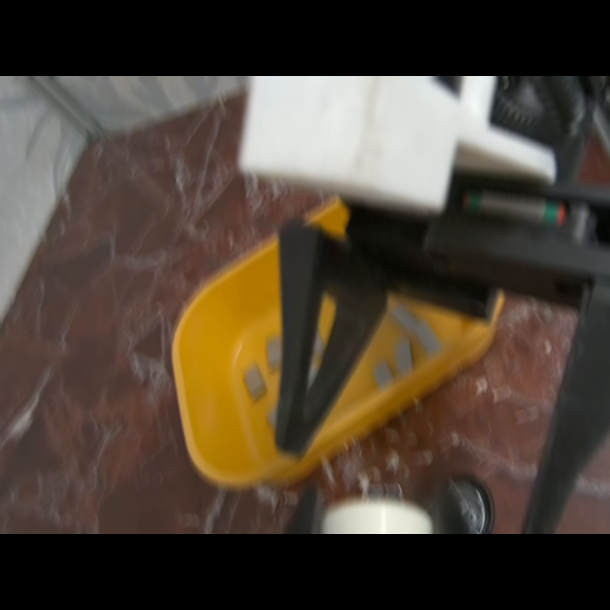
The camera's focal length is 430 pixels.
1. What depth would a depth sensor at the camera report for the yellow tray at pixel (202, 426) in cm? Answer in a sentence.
Measured from the camera, the yellow tray at pixel (202, 426) is 33.2 cm away.
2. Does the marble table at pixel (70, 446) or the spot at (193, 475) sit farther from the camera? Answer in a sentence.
Between the spot at (193, 475) and the marble table at pixel (70, 446), the one that lies farther from the camera is the marble table at pixel (70, 446).
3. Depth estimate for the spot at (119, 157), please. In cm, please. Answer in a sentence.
The spot at (119, 157) lies at roughly 69.4 cm from the camera.
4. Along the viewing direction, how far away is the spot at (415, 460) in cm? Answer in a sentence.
The camera is separated from the spot at (415, 460) by 30.3 cm.
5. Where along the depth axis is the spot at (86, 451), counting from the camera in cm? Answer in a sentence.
Along the camera's viewing axis, the spot at (86, 451) is 44.4 cm out.
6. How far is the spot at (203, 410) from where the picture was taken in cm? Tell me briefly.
The spot at (203, 410) sits 34.2 cm from the camera.
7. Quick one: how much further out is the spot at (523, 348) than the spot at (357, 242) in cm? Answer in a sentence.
Compared with the spot at (357, 242), the spot at (523, 348) is farther from the lens by 13.0 cm.
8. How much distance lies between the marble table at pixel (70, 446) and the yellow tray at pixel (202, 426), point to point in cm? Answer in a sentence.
The distance of the marble table at pixel (70, 446) from the yellow tray at pixel (202, 426) is about 19.3 cm.
